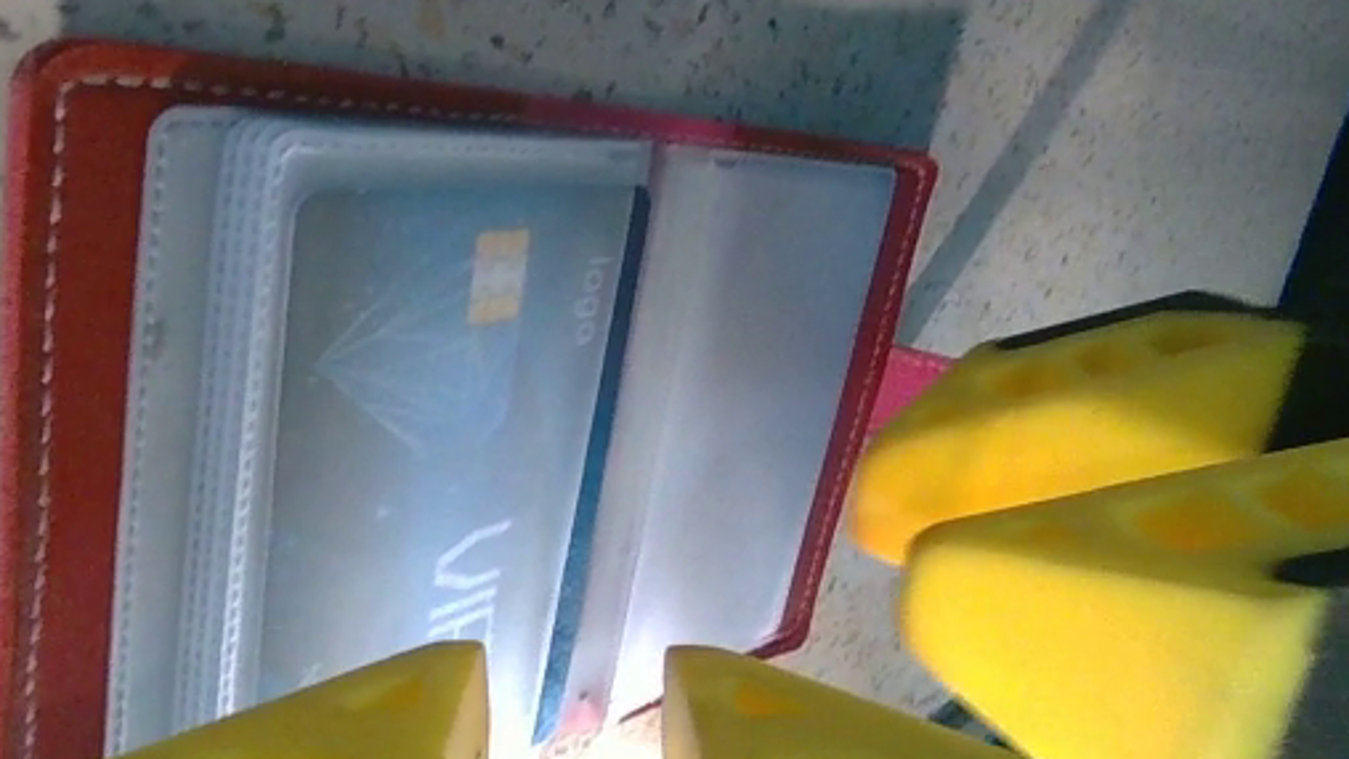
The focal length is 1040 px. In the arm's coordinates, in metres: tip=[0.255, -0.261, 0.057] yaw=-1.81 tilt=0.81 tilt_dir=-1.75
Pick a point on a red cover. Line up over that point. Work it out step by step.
Red cover: at (91, 96)
Going straight down, the gripper lands at: (356, 540)
Gap right in the image ≈ -0.017 m
Gap up in the image ≈ 0.052 m
Image right, in the arm's axes = (cos(yaw), sin(yaw)) = (cos(-1.81), sin(-1.81)) = (-0.237, -0.972)
Image up, in the arm's axes = (-sin(yaw), cos(yaw)) = (0.972, -0.237)
Move = gap right · image right + gap up · image up = -0.017 · (-0.237, -0.972) + 0.052 · (0.972, -0.237) = (0.055, 0.004) m
Goal = tip + move = (0.255, -0.261) + (0.055, 0.004) = (0.310, -0.257) m
Length of the move = √(0.055² + 0.004²) = 0.055 m
Lined up already (within 0.02 m)? 0.055 ≥ 0.02, so no
